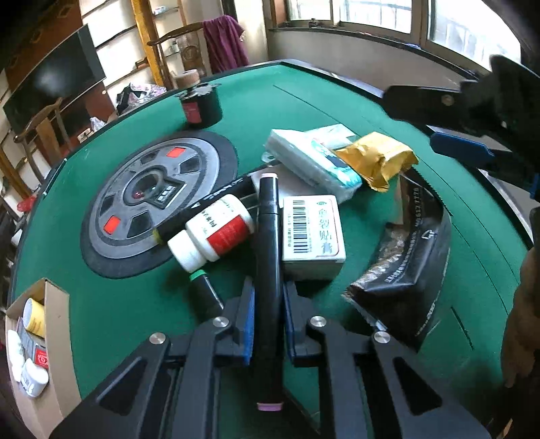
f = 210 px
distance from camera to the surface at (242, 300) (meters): 0.09
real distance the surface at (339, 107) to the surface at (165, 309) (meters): 0.34
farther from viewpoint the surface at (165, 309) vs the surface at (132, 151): surface at (132, 151)
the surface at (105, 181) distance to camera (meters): 0.24
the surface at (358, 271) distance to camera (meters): 0.13
